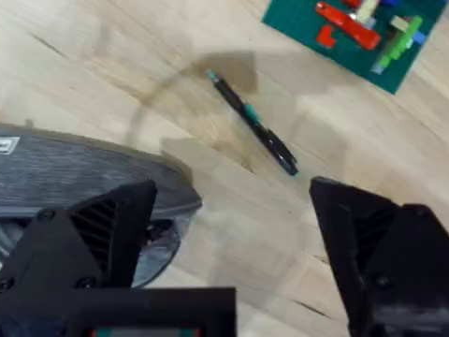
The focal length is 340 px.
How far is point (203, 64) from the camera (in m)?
0.34
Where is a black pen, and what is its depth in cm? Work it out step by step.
Location: (268, 139)
Edges: (211, 70), (297, 172)
Size in the image = √((297 - 211)² + (172 - 70)²) = 133 px
Real size ≈ 13.6 cm
Distance from the camera = focal length · real size / size in the image = 340 · 13.6 / 133 = 34.8 cm
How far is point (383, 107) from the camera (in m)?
0.36
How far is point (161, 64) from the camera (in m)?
0.33
